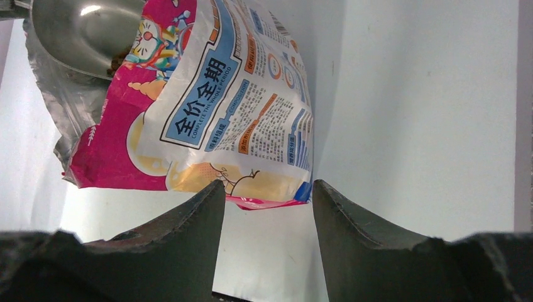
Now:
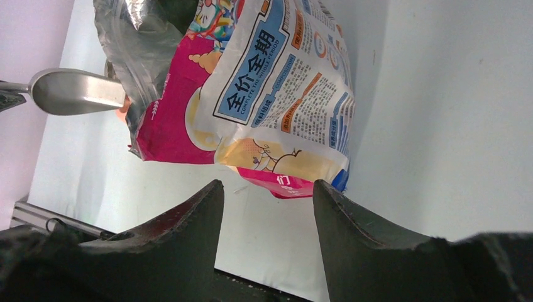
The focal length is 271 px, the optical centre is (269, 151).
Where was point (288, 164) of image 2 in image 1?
[246, 186]
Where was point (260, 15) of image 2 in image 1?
[209, 44]
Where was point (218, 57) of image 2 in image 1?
[162, 85]
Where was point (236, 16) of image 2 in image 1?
[181, 47]
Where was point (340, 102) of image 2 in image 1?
[297, 119]
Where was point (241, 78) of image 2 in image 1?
[189, 104]
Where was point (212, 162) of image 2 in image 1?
[165, 188]
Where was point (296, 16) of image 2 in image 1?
[248, 41]
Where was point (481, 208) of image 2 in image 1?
[432, 213]
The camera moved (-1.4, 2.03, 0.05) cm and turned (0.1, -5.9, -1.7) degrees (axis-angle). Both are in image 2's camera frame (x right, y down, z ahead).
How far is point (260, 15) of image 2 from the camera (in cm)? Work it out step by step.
Match in image 1: (209, 44)
Lens distortion: small
With the camera's turn undone = (209, 44) rotated by (-0.1, 5.9, 1.7) degrees = (241, 45)
Parallax in y = 45 - 15 = 30 px
Pixels from centre = 45 - 151 = -106 px
Depth = (focal length × move down - pixels from centre × move ahead) / parallax = (271 × 2.03 - (-106) × 0.05) / 30 = (550.13 - (-5.3)) / 30 = 555.43 / 30 = 18.5 cm
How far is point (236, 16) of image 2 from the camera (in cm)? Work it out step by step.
Match in image 1: (181, 47)
Lens distortion: small
With the camera's turn undone = (181, 47) rotated by (-0.1, 5.9, 1.7) degrees = (214, 48)
Parallax in y = 48 - 16 = 32 px
Pixels from centre = 48 - 151 = -103 px
Depth = (focal length × move down - pixels from centre × move ahead) / parallax = (271 × 2.03 - (-103) × 0.05) / 32 = (550.13 - (-5.15)) / 32 = 555.28 / 32 = 17.4 cm
